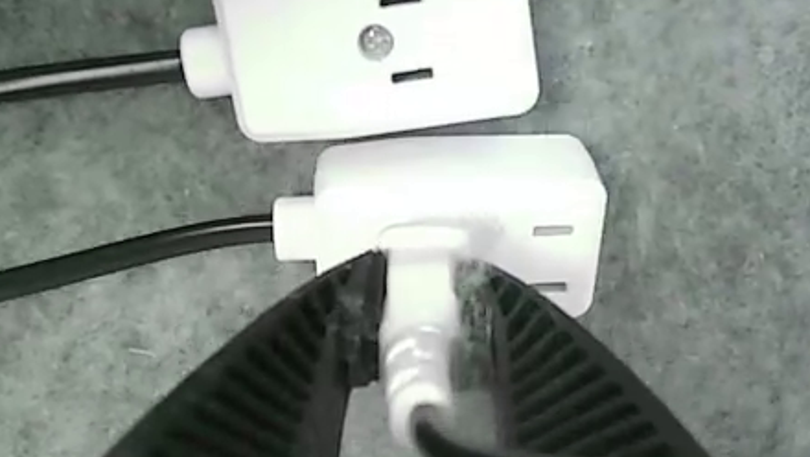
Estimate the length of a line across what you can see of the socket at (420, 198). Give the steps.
True size ≈ 5.0 cm
Endpoints: (313, 180), (602, 231)
Size in the image = √((602 - 313)² + (231 - 180)²) = 293 px
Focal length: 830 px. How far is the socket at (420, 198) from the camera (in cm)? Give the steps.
Depth = focal length × true size / size in the image = 830 × 5.0 / 293 = 14.2 cm
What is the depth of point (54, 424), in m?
0.146
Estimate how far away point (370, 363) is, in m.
0.114
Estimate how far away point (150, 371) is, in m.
0.146
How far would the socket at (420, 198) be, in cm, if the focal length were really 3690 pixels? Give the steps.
Depth = focal length × true size / size in the image = 3690 × 5.0 / 293 = 63.0 cm
